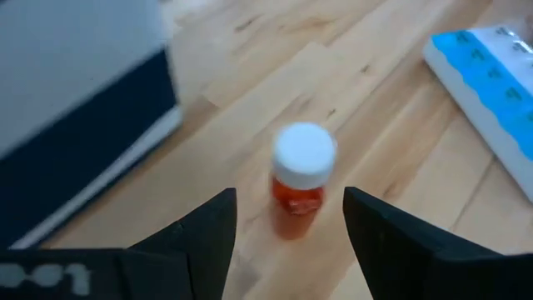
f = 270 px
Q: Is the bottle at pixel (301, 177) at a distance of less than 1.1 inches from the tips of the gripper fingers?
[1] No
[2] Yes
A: [2]
